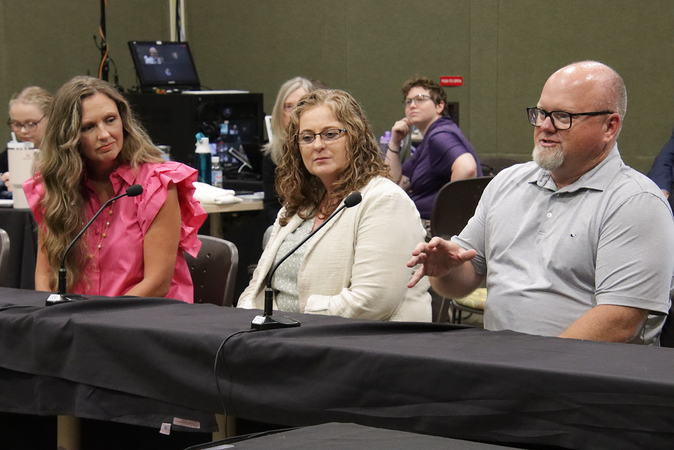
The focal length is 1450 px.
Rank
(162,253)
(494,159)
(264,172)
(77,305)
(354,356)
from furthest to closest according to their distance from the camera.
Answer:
(494,159) → (264,172) → (162,253) → (77,305) → (354,356)

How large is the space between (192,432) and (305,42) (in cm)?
1034

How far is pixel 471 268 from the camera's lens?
13.3 ft

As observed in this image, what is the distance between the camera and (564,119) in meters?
3.65

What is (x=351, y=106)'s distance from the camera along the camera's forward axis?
4632 mm

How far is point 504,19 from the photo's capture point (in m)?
11.1

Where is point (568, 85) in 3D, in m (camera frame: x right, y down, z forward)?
(0.58, -0.35, 3.65)

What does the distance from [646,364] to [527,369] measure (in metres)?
0.22

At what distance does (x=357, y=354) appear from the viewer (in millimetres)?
2395

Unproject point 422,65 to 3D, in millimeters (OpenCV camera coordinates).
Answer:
(703, -1309, 11970)

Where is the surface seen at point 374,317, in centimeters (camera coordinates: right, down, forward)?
(11, 27, 421)

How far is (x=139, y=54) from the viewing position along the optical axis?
10.5 metres

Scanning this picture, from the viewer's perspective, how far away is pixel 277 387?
2.50 metres

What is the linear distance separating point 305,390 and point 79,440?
791 millimetres

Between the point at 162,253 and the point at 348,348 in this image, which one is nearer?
the point at 348,348

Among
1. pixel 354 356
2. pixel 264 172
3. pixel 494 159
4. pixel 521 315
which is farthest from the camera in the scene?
pixel 494 159

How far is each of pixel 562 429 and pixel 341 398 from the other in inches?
16.7

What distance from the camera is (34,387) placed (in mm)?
2975

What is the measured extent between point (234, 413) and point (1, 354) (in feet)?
2.36

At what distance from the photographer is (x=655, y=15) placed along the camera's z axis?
9.96 m

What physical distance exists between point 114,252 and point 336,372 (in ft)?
7.53

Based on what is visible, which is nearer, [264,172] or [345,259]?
[345,259]

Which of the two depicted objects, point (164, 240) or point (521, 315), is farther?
point (164, 240)
